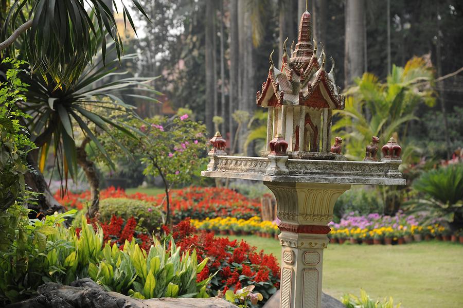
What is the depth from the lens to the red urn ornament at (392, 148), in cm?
553.9
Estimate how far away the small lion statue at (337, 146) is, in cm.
633.8
